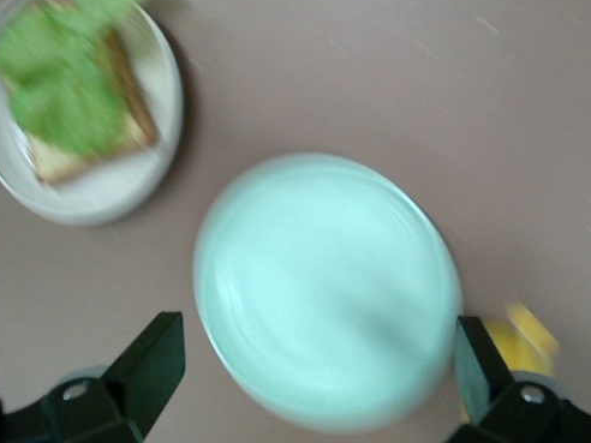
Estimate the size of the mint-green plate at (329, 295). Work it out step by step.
Actual span ~ 23.0 cm
Opposite edges: (252, 168), (401, 415)
Span in pixels = sqrt((401 - 252)**2 + (415 - 168)**2) = 288 px
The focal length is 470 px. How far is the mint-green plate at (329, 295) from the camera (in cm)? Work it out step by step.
Distance = focal length * actual span / span in pixels = 470 * 23.0 / 288 = 37.5 cm
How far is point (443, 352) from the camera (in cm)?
35.1
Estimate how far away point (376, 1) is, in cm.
35.7
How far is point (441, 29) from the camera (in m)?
0.348
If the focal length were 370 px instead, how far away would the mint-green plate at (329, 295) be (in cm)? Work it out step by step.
Distance = focal length * actual span / span in pixels = 370 * 23.0 / 288 = 29.5 cm
